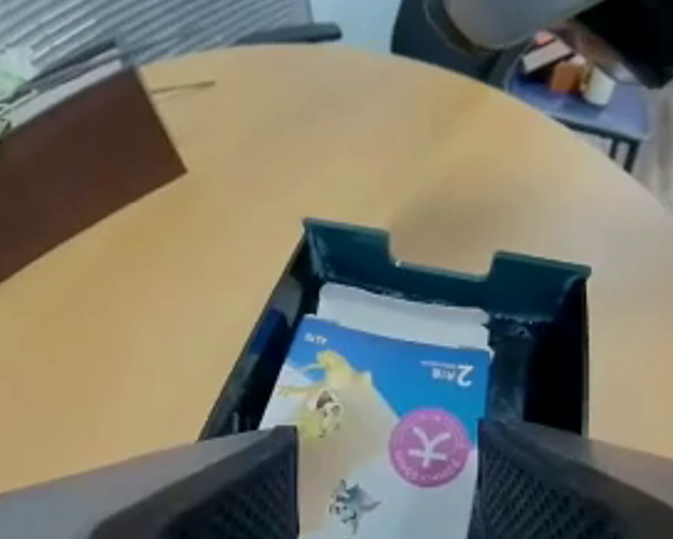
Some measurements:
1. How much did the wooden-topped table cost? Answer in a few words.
The photo can't tell.
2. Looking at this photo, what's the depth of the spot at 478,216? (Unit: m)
Roughly 0.222 m from the viewpoint.
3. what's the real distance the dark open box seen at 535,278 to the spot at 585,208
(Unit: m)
approx 0.108 m
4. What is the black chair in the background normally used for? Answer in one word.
Sitting
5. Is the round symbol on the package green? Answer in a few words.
No, it's pink.
